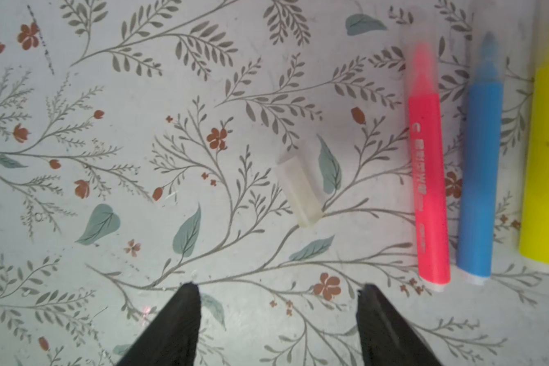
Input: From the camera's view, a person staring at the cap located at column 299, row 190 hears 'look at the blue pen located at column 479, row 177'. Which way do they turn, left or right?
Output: right
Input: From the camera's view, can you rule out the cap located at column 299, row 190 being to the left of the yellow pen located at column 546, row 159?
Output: no
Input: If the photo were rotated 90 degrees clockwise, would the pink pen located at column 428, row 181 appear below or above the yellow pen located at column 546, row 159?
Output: above
